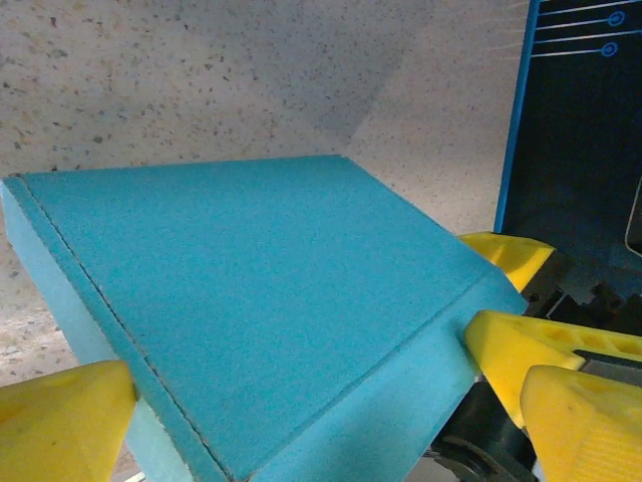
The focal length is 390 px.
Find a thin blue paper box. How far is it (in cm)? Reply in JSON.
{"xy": [284, 306], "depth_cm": 13.2}
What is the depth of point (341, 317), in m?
0.137
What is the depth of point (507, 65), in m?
0.506
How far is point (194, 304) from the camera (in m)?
0.119
